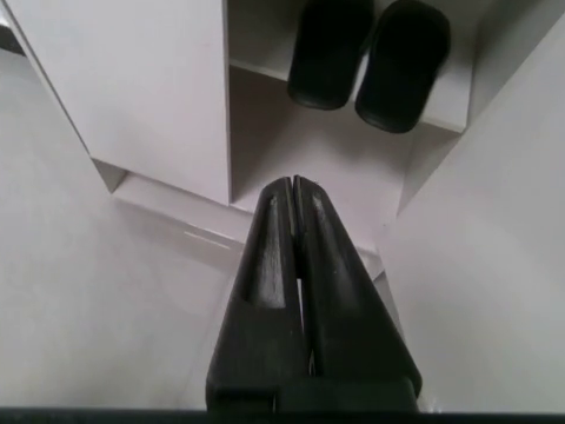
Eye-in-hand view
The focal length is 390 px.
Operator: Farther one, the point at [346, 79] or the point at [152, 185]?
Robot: The point at [152, 185].
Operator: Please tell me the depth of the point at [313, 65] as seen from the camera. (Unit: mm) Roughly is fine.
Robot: 437 mm.
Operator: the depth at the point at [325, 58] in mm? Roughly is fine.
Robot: 438 mm.
